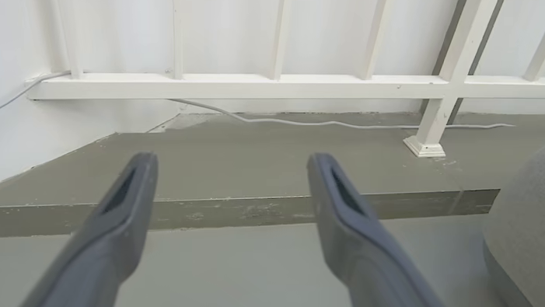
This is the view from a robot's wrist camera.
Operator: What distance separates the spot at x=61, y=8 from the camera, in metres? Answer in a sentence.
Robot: Measured from the camera, the spot at x=61, y=8 is 0.61 m away.
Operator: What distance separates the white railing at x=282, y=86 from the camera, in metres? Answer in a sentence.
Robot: Measured from the camera, the white railing at x=282, y=86 is 0.78 m away.
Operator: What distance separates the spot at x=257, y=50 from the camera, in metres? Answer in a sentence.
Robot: Measured from the camera, the spot at x=257, y=50 is 1.00 m away.
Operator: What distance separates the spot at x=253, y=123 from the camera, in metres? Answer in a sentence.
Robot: Measured from the camera, the spot at x=253, y=123 is 1.00 m away.
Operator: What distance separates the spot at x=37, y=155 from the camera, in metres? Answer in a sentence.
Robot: Measured from the camera, the spot at x=37, y=155 is 0.73 m away.
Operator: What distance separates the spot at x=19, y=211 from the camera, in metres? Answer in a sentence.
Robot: Measured from the camera, the spot at x=19, y=211 is 0.65 m away.
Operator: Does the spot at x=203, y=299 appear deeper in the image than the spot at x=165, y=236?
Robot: no
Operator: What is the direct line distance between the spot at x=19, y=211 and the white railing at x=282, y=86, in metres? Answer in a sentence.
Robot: The actual distance between the spot at x=19, y=211 and the white railing at x=282, y=86 is close to 0.56 m.
